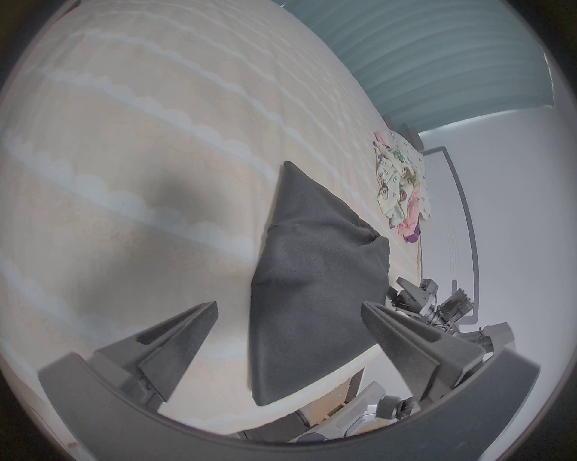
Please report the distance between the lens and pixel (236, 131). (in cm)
12.3
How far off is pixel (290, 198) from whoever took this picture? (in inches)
5.5
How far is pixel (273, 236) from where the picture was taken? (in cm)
12.3
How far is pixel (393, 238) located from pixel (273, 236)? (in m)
0.469
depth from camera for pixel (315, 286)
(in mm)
147
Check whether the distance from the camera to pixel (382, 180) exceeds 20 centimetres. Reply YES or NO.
YES
